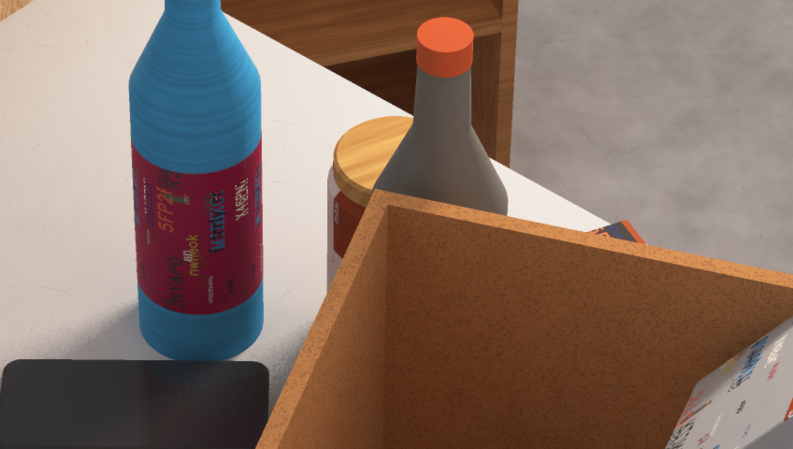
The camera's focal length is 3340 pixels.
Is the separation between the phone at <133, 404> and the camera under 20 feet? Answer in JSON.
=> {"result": true}
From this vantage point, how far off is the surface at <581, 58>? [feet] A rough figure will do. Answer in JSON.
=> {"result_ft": 11}
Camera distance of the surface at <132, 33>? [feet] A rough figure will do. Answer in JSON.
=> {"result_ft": 7}
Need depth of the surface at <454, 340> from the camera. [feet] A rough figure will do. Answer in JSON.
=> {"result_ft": 6}
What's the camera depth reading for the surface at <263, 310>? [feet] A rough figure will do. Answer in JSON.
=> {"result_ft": 7}
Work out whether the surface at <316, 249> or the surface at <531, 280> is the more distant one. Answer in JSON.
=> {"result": "surface at <316, 249>"}
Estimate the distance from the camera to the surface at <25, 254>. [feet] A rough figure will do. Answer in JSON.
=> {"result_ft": 7}
